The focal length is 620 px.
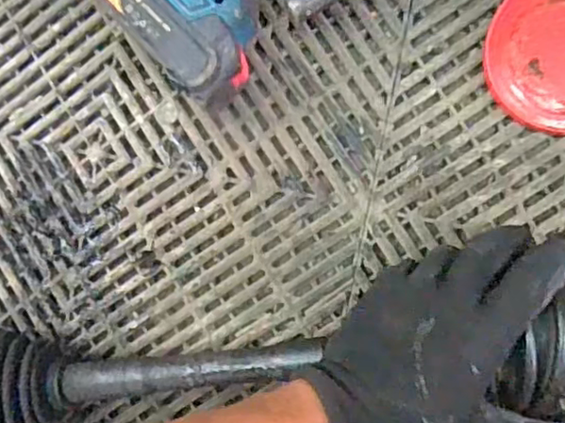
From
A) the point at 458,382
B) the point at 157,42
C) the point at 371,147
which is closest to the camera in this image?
the point at 458,382

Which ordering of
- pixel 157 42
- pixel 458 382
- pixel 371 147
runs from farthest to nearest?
pixel 371 147 > pixel 157 42 > pixel 458 382

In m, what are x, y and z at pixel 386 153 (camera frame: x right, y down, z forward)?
(0.071, -0.039, 0.420)

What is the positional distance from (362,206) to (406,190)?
3.1 centimetres

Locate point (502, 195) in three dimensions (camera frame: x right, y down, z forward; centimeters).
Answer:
(14.5, -1.0, 40.7)

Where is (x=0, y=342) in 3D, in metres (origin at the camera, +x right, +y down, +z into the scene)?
(-0.184, 0.086, 0.399)

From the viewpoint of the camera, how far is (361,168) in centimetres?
42.1

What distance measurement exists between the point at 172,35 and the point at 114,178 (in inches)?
5.03

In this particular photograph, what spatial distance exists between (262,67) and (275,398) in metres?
0.232

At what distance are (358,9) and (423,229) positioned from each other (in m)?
0.154

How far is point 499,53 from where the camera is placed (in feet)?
1.303

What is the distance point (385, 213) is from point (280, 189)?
0.243 feet

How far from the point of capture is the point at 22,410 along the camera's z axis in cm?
39.0

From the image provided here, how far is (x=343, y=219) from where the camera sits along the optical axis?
0.421 meters

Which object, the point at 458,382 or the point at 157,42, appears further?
the point at 157,42

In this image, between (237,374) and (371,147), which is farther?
(371,147)

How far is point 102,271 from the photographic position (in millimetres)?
447

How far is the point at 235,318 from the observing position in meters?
0.431

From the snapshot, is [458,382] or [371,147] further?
[371,147]

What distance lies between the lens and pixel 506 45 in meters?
0.397

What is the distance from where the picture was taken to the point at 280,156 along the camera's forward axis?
1.407 ft

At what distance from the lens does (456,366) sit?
1.000 feet

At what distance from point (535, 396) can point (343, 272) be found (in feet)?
0.480
